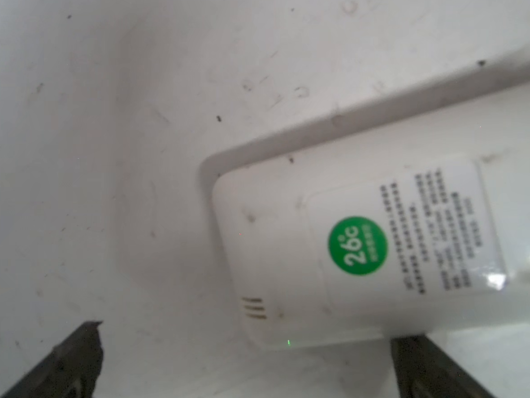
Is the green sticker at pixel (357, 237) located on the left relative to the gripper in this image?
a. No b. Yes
a.
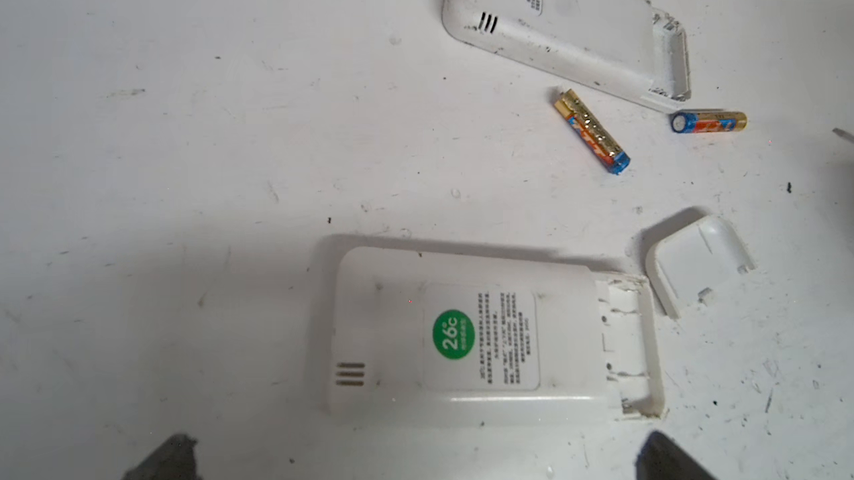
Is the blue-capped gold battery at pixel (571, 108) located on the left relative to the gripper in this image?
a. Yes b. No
b.
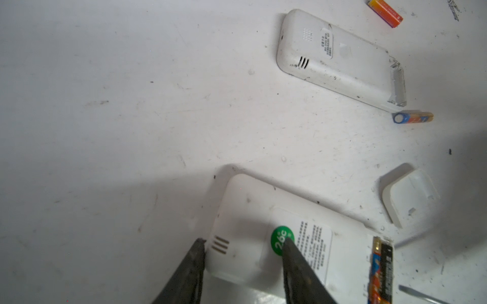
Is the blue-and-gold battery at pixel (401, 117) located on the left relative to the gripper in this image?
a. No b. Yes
a.
